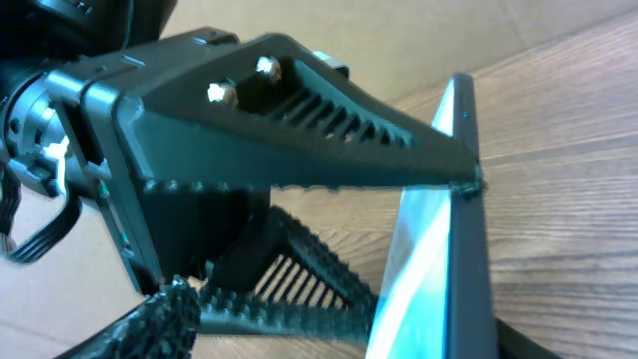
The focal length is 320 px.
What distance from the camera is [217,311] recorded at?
0.393 ft

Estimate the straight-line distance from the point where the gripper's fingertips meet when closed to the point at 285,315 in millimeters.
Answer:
32

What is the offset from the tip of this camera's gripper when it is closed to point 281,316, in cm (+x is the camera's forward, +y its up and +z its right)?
(2.5, -1.7, -1.3)

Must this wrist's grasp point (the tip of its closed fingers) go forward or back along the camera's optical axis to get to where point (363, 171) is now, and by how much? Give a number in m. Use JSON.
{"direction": "back", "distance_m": 0.024}

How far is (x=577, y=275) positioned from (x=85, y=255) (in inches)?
33.14

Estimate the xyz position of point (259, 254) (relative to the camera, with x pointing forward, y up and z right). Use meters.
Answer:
(0.142, -0.034, -0.025)

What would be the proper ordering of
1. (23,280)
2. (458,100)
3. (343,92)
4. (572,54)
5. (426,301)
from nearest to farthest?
1. (426,301)
2. (343,92)
3. (458,100)
4. (572,54)
5. (23,280)

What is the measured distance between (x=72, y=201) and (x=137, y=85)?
2.94 inches

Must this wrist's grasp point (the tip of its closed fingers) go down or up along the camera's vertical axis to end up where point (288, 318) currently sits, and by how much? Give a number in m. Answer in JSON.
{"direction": "down", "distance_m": 0.017}

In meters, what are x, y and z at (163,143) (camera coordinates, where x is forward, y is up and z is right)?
(0.070, 0.008, -0.033)

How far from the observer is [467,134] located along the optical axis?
0.092 metres

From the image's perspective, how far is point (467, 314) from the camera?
0.053 m

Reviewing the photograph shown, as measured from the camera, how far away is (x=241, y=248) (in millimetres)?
143

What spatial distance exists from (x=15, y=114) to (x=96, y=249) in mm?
744

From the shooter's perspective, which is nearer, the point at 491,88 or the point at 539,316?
the point at 539,316

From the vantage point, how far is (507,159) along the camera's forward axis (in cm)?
32.3

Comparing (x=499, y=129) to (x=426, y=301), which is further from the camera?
(x=499, y=129)

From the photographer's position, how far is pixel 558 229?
0.825ft

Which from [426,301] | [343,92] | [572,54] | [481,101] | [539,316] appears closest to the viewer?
[426,301]

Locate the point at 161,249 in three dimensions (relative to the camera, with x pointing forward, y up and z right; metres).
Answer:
(0.106, -0.024, -0.051)

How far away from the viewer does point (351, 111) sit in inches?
3.45

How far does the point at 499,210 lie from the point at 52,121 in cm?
32.4

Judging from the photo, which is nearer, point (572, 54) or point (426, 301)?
point (426, 301)

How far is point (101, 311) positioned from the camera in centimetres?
70.1

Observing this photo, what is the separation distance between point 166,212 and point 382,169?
69 millimetres

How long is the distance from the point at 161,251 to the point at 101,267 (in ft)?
2.505

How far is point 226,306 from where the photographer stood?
121mm
